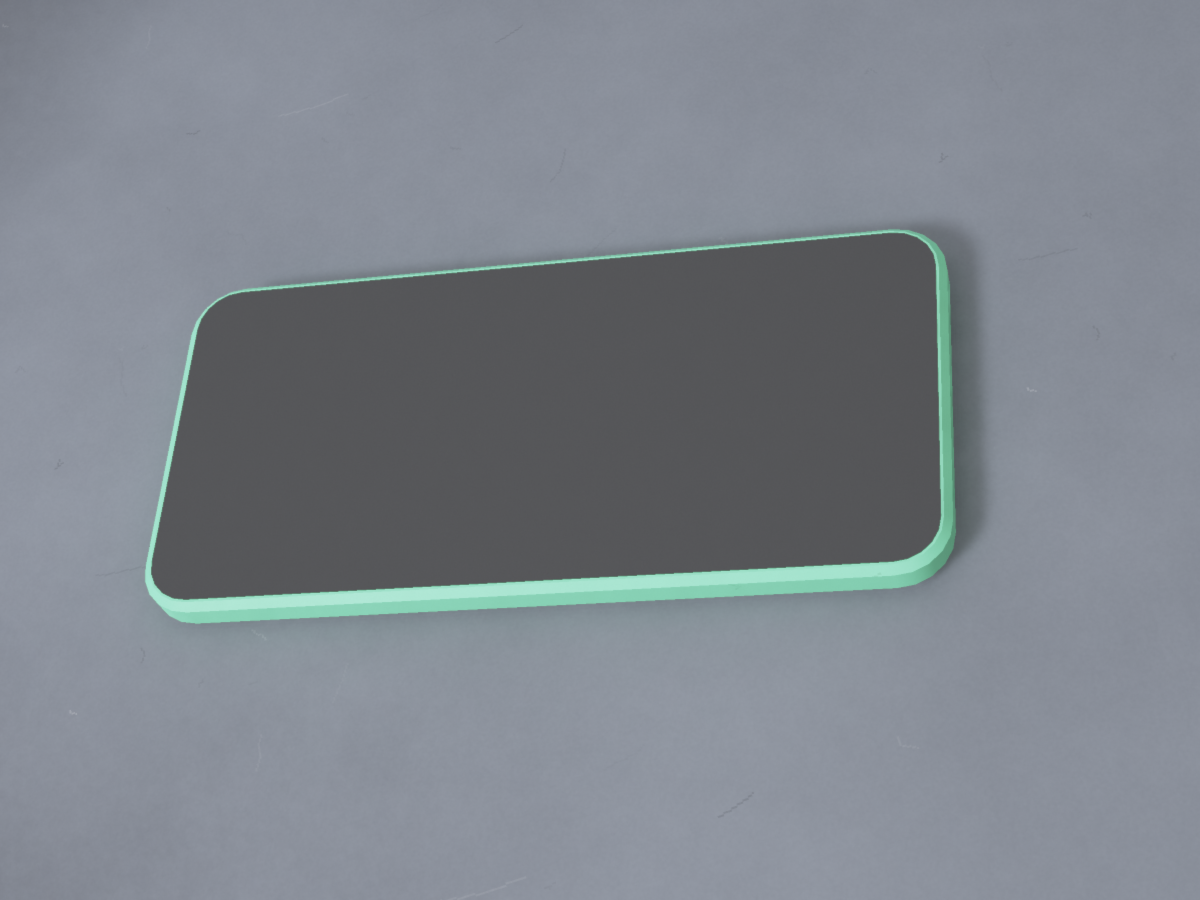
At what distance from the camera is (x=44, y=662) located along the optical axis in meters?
0.418

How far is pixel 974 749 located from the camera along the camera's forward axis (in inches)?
14.21

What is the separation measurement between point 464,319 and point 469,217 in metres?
0.034

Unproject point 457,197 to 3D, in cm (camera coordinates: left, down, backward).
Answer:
(3.1, -5.6, -45.5)

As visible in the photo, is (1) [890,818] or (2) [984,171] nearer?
(1) [890,818]

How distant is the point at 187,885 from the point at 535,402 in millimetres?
114

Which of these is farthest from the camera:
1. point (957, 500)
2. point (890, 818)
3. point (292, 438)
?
point (292, 438)

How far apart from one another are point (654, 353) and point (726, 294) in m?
0.019

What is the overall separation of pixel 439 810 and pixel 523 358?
9.4 cm

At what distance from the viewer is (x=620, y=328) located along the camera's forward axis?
41.5cm

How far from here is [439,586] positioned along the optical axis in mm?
395

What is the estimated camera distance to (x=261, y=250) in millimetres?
461

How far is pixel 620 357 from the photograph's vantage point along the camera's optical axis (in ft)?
1.351

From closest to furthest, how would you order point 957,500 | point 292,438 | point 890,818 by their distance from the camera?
point 890,818 < point 957,500 < point 292,438

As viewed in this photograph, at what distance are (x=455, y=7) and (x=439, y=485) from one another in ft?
0.445

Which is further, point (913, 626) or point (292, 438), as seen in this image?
point (292, 438)

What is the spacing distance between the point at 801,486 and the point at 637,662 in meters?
0.045

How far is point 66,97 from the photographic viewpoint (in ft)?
1.644

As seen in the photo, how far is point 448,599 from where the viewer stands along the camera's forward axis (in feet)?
1.296

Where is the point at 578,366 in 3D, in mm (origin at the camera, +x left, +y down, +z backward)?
(4, -17, -413)

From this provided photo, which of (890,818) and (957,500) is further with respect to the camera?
(957,500)

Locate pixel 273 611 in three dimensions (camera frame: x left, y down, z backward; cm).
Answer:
(6.4, 3.2, -40.5)

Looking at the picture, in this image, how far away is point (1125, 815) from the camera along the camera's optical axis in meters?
0.349
